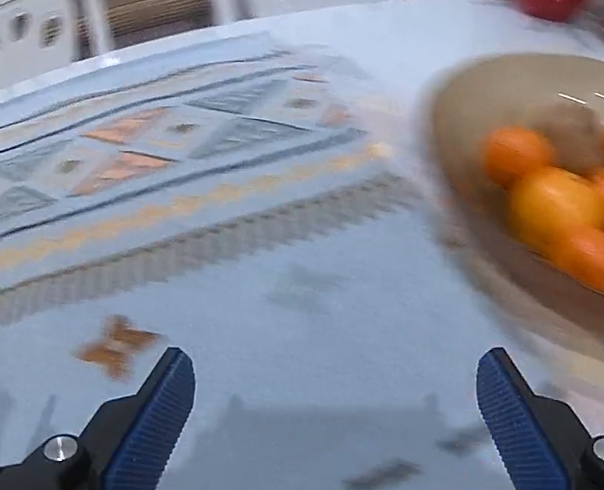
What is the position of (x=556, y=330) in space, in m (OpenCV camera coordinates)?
(0.122, 0.042, 0.202)

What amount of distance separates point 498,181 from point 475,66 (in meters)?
0.09

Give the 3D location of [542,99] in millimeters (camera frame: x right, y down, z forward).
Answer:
(181, -111, 313)

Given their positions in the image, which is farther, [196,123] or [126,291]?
[196,123]

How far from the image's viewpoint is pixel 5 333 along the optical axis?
0.769 feet

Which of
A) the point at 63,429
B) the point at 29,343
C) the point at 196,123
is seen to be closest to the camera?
the point at 63,429

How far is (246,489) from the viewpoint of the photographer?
167 mm

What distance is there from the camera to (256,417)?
191 mm

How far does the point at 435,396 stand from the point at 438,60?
1.304 feet

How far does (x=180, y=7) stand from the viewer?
5.451 feet

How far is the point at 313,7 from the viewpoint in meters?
0.71

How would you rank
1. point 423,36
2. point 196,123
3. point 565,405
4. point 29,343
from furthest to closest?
point 423,36 → point 196,123 → point 29,343 → point 565,405

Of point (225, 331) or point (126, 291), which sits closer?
point (225, 331)

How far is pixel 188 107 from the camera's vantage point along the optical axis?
15.44 inches

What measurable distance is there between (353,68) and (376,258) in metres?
0.25

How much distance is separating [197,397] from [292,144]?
0.20 metres

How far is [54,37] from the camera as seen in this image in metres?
0.68

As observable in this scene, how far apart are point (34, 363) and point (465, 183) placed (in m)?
0.28

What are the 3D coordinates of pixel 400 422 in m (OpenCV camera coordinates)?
(0.040, 0.073, 0.182)

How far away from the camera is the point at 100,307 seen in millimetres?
244

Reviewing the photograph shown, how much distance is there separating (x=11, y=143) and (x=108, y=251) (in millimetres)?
226

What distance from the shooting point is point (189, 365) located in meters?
0.12

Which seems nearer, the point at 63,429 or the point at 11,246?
the point at 63,429
